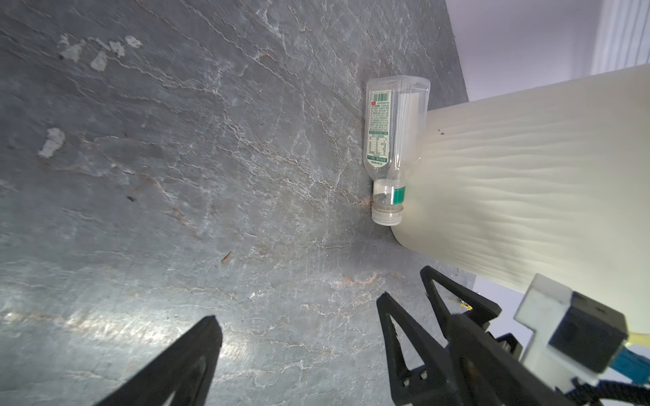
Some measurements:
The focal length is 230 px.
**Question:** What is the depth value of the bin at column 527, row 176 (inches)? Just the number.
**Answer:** 8.3

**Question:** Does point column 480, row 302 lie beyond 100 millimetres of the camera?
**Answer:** yes

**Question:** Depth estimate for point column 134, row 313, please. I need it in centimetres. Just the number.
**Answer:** 15.3

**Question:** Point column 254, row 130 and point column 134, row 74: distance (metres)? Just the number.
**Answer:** 0.080

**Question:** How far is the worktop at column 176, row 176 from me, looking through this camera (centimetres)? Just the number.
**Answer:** 16.0

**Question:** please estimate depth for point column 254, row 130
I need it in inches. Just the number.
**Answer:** 7.6

